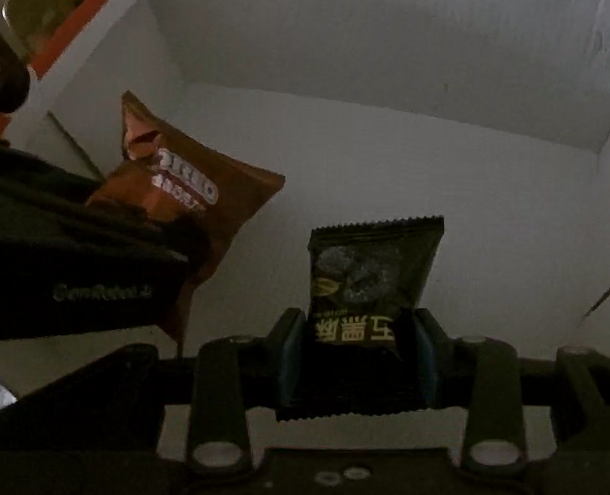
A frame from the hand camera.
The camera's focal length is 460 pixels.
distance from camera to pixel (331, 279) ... 16 centimeters.
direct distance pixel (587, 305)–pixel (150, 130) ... 21 centimeters.
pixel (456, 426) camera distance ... 19 centimeters.
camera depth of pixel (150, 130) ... 19 centimeters.
